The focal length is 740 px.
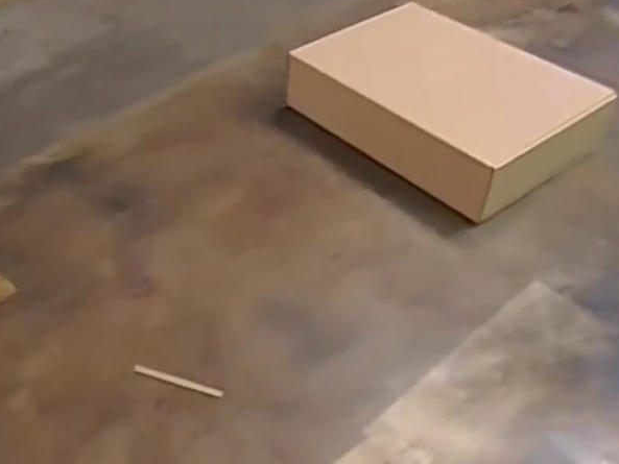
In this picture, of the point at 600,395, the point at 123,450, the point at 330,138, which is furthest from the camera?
the point at 330,138

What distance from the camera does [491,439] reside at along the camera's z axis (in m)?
0.699

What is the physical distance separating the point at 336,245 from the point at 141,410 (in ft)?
0.991

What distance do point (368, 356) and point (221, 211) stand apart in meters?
0.259

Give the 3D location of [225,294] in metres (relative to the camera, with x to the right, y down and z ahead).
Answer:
(-0.094, 0.070, 0.811)

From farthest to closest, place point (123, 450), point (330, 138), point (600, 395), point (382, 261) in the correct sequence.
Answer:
point (330, 138)
point (382, 261)
point (600, 395)
point (123, 450)

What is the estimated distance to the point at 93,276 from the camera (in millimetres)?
816

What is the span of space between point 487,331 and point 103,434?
16.09 inches

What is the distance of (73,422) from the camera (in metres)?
0.674

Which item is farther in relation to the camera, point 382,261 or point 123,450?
point 382,261

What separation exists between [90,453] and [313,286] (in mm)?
294

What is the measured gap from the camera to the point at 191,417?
27.42 inches

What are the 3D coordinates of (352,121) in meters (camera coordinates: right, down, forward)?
(0.053, -0.146, 1.021)

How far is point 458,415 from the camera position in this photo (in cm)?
71.8

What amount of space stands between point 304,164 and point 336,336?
0.928ft

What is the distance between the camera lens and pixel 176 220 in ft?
2.874

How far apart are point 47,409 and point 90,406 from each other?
40 millimetres

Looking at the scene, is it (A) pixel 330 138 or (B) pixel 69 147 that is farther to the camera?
(A) pixel 330 138

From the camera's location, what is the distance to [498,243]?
90.6cm

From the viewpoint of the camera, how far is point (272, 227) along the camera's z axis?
0.873 metres

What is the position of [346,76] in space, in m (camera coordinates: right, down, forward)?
(0.045, -0.210, 1.038)

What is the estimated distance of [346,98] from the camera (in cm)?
101.6

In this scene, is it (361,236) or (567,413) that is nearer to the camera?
(567,413)
